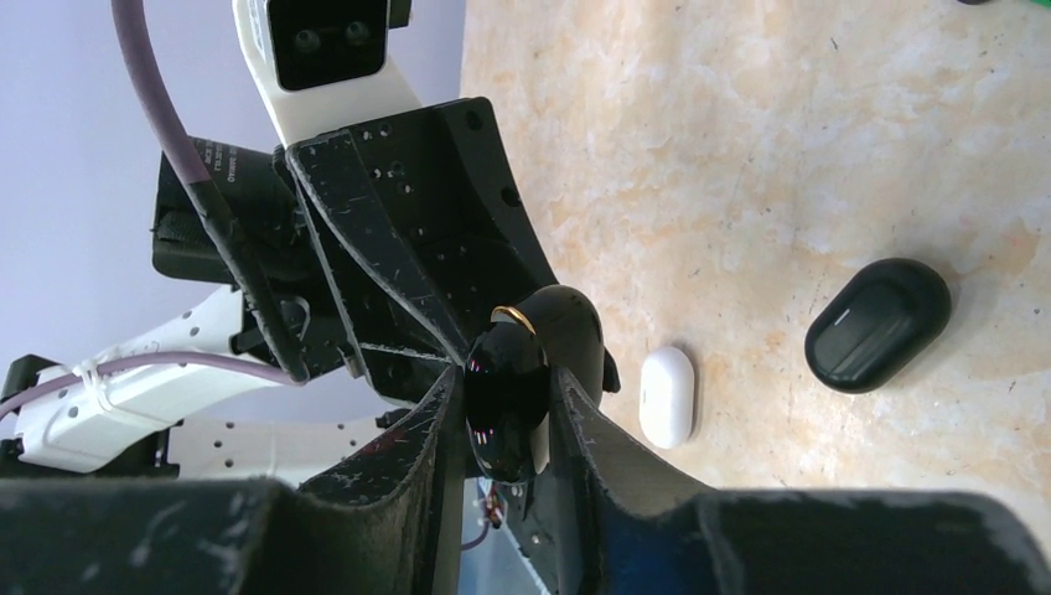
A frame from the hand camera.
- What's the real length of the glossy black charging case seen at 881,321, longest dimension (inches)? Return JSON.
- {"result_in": 2.5}
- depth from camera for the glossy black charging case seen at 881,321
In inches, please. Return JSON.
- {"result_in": 8.6}
